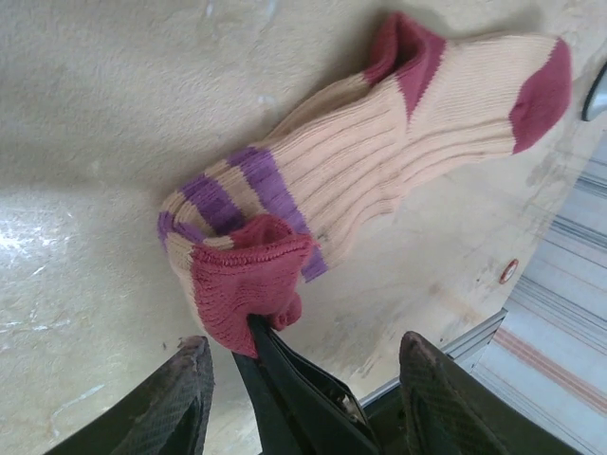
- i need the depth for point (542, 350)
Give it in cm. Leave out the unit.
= 61.5
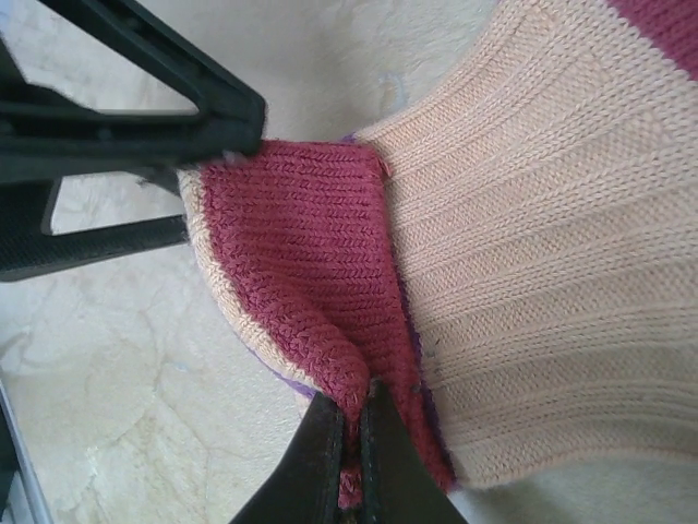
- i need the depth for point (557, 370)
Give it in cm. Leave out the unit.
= 7.7
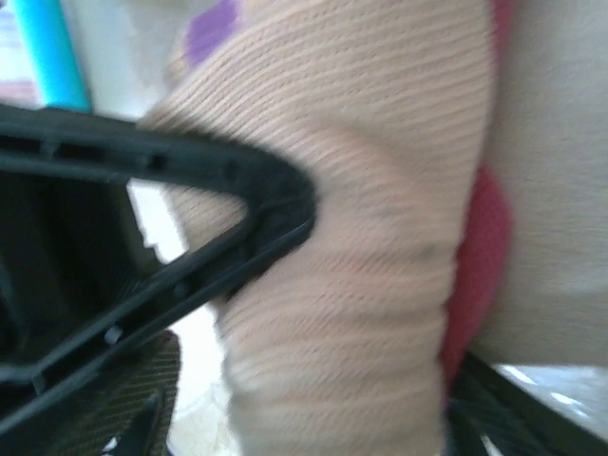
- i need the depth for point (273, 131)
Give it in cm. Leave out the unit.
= 6.2
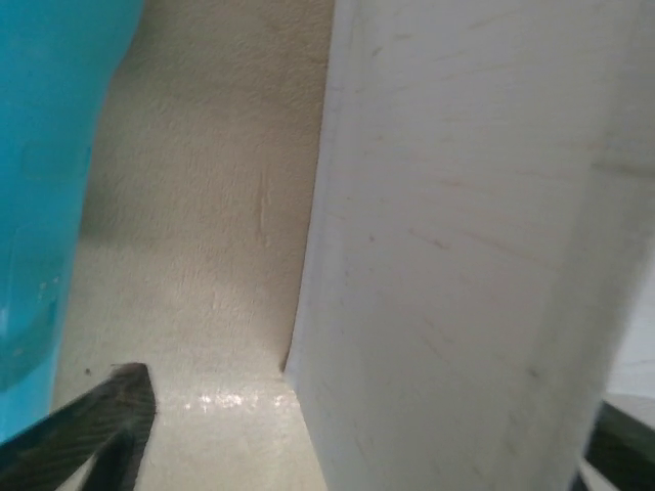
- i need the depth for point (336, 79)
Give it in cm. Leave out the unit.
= 12.0
